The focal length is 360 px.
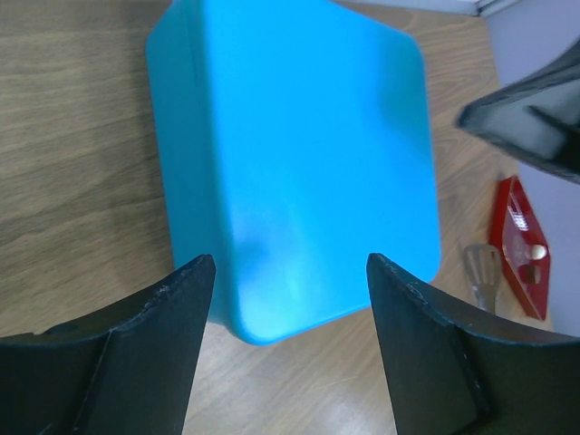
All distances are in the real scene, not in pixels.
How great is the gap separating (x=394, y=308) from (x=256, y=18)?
15.0 centimetres

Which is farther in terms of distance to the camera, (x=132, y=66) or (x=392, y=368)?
(x=132, y=66)

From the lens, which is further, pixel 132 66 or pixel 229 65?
pixel 132 66

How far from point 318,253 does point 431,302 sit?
0.326 feet

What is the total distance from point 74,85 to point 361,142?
15.9 centimetres

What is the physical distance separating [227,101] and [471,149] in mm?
475

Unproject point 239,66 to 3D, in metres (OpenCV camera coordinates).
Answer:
(-0.024, -0.072, 0.165)

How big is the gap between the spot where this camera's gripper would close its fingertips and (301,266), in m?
0.03

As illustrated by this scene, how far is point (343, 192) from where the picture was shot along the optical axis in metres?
0.20

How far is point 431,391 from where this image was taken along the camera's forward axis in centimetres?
8.2

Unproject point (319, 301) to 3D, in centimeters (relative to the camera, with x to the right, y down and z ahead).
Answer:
(1.5, 4.3, 18.4)

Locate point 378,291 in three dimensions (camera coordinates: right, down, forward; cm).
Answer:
(3.3, 2.7, 13.2)

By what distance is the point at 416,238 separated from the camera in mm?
246

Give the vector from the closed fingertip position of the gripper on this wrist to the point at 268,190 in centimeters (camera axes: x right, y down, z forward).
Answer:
(-0.9, -3.1, 2.1)

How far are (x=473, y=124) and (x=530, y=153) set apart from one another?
0.04 meters

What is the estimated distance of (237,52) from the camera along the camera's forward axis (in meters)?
0.17

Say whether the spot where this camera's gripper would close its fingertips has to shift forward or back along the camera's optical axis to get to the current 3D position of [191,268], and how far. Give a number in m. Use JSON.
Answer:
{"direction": "back", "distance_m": 0.028}

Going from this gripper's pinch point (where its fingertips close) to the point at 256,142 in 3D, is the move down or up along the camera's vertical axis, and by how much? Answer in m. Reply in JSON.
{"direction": "up", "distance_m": 0.054}

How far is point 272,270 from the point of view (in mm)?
168

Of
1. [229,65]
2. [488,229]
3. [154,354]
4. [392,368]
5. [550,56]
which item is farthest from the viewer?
[550,56]

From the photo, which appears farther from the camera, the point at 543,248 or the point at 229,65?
the point at 543,248

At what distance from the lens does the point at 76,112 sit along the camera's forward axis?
6.96 inches

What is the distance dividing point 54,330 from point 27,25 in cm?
16.7

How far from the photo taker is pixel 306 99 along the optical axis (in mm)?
190

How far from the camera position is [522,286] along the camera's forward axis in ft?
1.85

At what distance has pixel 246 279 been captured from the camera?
0.16m

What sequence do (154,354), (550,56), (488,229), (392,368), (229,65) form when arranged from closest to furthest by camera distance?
(154,354), (392,368), (229,65), (488,229), (550,56)
